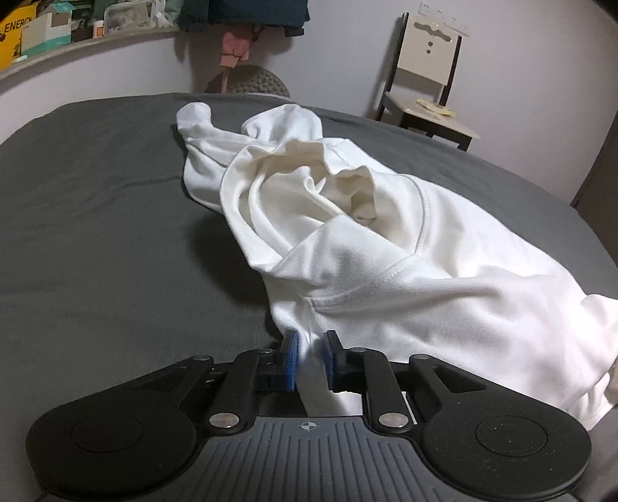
Is the spot at pixel (201,47) further away from the camera than the smooth dark grey sheet @ (96,231)? Yes.
Would the spot at pixel (478,312) be more than 300 millimetres from the camera in this shot? No.
The white long-sleeved cotton sweatshirt @ (386,278) — depth? Measure in millimeters. Digits only. 136
From where this photo was taken, how far away is the spot at pixel (416,346)? Measure in millimeters. Digits only. 130
